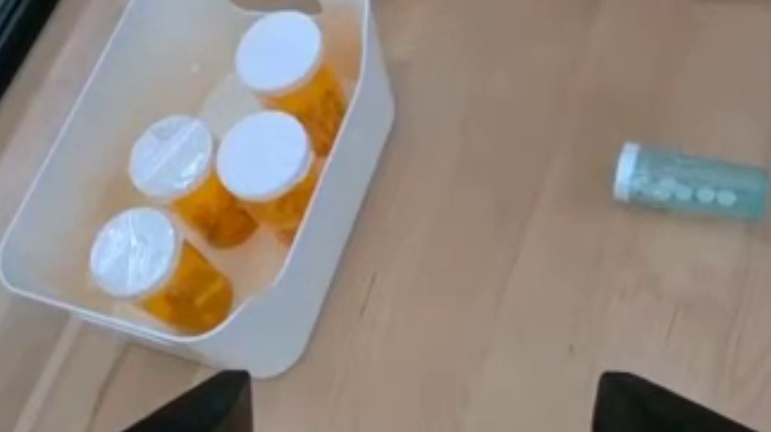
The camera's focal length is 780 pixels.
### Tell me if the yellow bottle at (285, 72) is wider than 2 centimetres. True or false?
true

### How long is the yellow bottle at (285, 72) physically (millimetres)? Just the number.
63

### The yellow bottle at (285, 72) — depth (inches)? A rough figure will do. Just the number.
15

